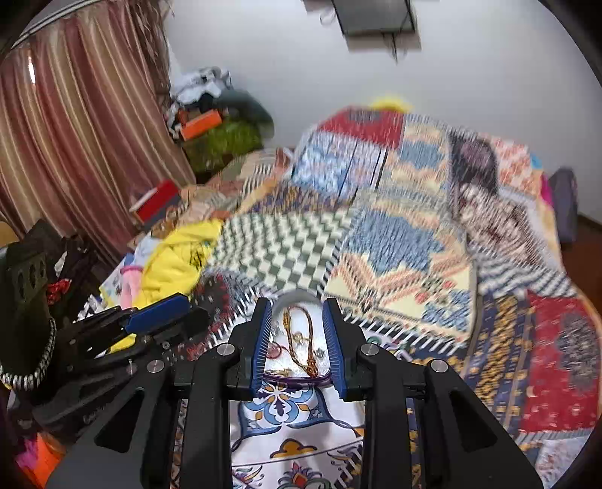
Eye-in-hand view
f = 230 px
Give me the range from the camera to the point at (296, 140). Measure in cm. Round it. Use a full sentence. The point at (296, 140) lies at roughly 159 centimetres from the camera.
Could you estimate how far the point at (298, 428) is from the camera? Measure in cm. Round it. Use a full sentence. The distance from the camera to the point at (298, 428) is 17 centimetres.
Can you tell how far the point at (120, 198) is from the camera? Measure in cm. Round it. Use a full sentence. The point at (120, 198) appears at a camera distance of 133 centimetres.
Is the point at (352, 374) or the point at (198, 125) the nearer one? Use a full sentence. When the point at (352, 374) and the point at (198, 125) are compared by distance to the camera, the closer is the point at (352, 374).
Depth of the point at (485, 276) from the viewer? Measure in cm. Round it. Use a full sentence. Relative to the camera, the point at (485, 276) sits at a depth of 20 centimetres.
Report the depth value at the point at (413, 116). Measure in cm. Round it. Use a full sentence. The point at (413, 116) has a depth from the camera of 56 centimetres.
